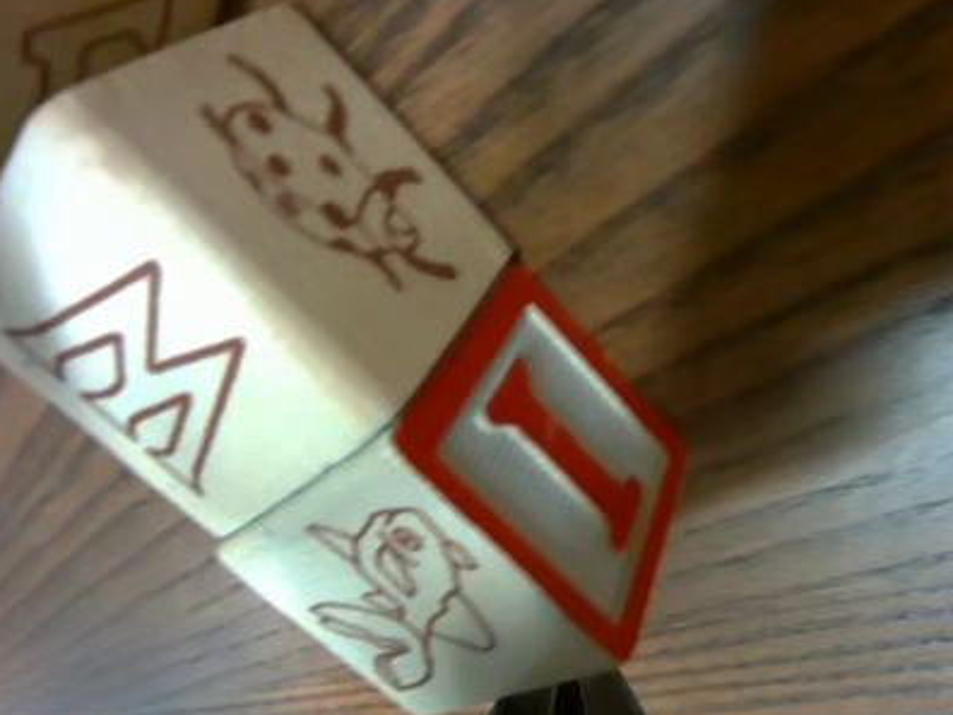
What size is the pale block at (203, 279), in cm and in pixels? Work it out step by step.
True span ≈ 3.9 cm
Endpoints: (85, 424), (362, 85)
Span in pixels = √((362 − 85)² + (424 − 85)²) = 438 px
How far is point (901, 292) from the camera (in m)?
0.07
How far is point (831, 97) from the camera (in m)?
0.06
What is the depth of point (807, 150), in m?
0.07
